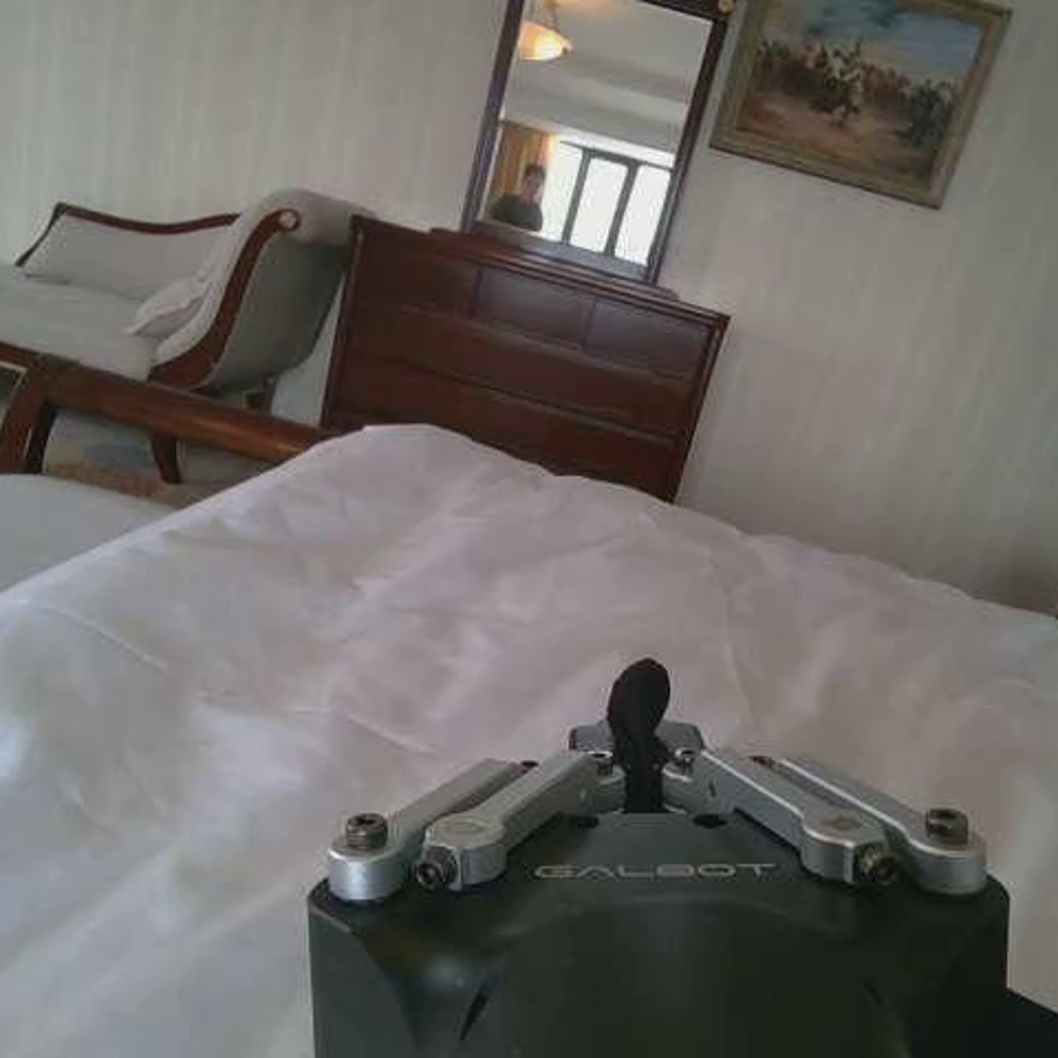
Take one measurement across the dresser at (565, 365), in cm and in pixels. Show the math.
Physical size: about 114.6 cm
Opposite edges: (340, 318), (704, 395)
Size in pixels = sqrt((704 - 340)^2 + (395 - 318)^2) = 372 px
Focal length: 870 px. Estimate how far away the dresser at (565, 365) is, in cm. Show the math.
Depth = focal length * physical size / size in pixels = 870 * 114.6 / 372 = 268.0 cm
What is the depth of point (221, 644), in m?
0.55
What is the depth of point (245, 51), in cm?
290.2
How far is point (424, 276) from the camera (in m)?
2.62
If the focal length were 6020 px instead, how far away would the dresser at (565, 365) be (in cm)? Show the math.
Depth = focal length * physical size / size in pixels = 6020 * 114.6 / 372 = 1854.5 cm
